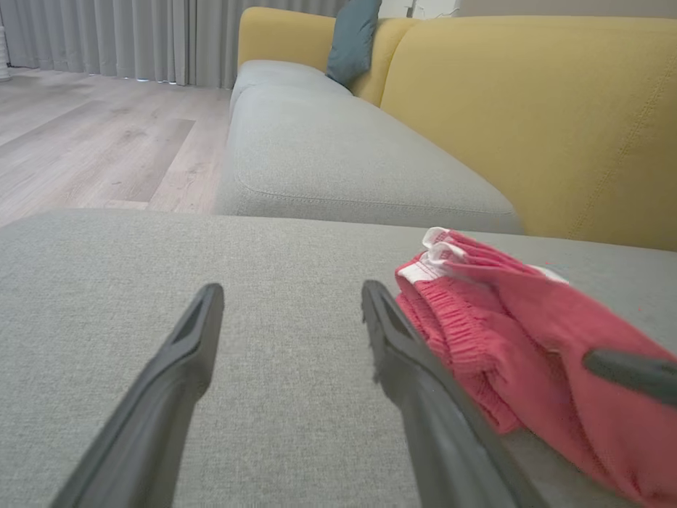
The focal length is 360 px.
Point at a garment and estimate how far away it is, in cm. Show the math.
Position in the image: (511, 327)
Endpoints: (532, 430), (608, 310)
Span in pixels = √((608 - 532)² + (430 - 310)²) = 142 px
Physical span ≈ 6.8 cm
Distance from the camera = focal length × physical span / span in pixels = 360 × 6.8 / 142 = 17.2 cm
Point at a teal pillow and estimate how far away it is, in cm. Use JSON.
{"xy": [356, 20], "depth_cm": 164.5}
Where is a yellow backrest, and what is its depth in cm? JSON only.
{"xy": [591, 109], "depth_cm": 57.4}
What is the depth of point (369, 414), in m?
0.20
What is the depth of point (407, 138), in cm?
90.1
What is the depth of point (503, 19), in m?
0.87
